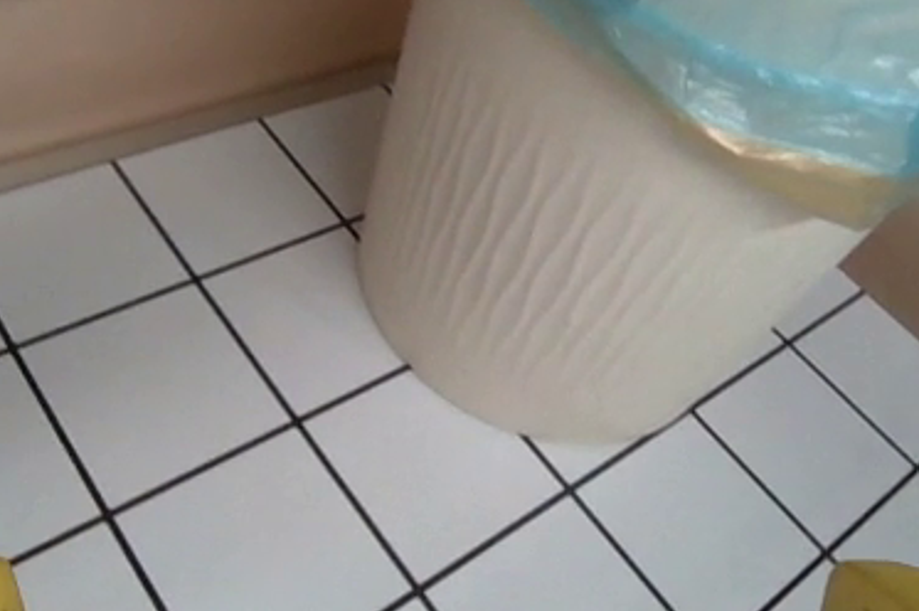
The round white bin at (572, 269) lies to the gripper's right.
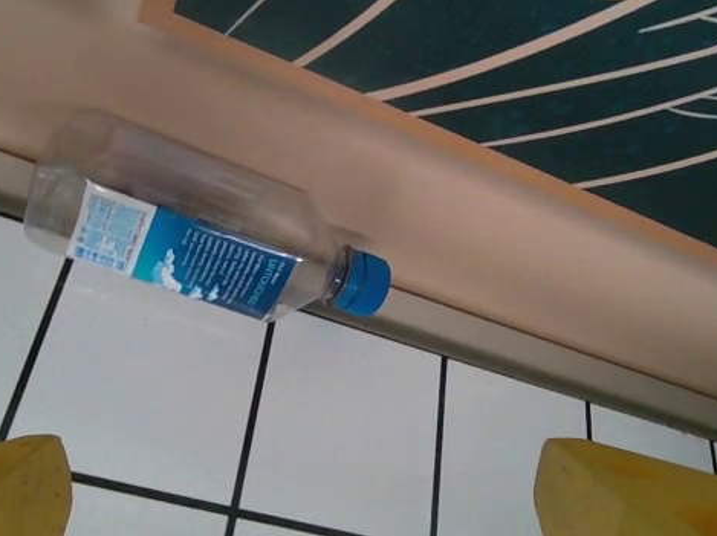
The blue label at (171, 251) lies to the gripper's left.
